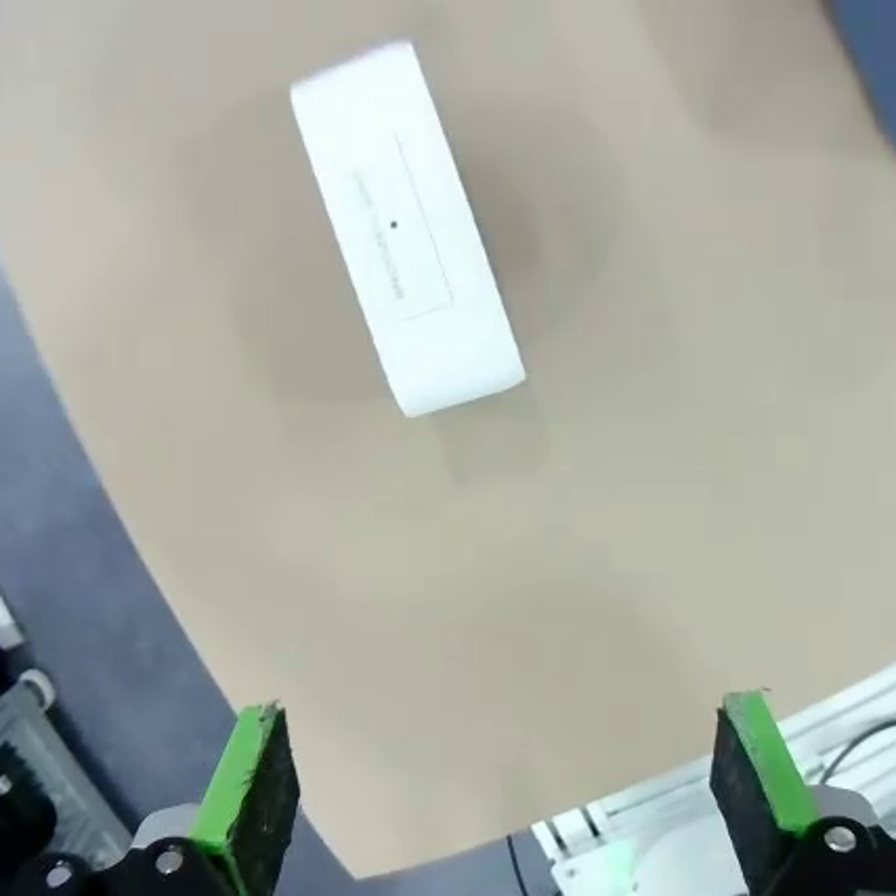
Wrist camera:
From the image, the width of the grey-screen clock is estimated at 4.7 cm.
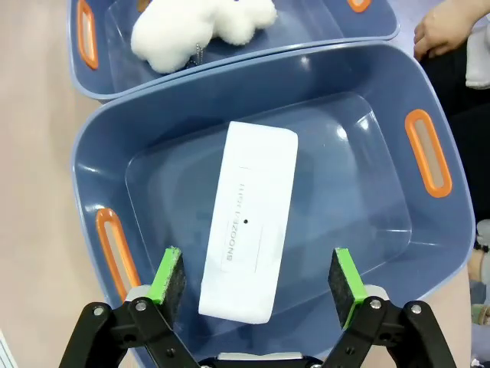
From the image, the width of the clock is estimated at 4.6 cm.
